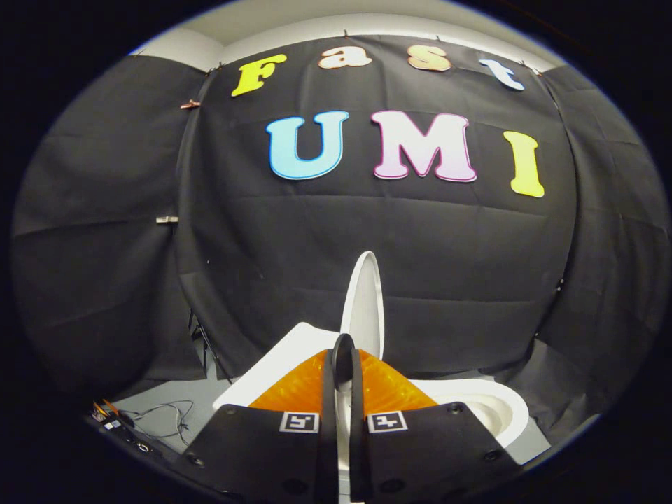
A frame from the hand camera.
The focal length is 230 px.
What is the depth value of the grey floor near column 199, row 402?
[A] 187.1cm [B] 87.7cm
[B] 87.7cm
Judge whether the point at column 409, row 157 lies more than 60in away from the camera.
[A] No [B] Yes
[A] No
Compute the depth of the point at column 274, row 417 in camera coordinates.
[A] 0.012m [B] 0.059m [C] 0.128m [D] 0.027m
[B] 0.059m
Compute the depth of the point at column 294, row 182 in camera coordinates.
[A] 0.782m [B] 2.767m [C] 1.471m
[A] 0.782m
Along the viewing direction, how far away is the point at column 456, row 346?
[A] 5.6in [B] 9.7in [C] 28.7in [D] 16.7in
[C] 28.7in
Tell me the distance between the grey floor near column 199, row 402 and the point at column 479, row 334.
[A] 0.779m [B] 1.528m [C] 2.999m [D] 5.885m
[B] 1.528m
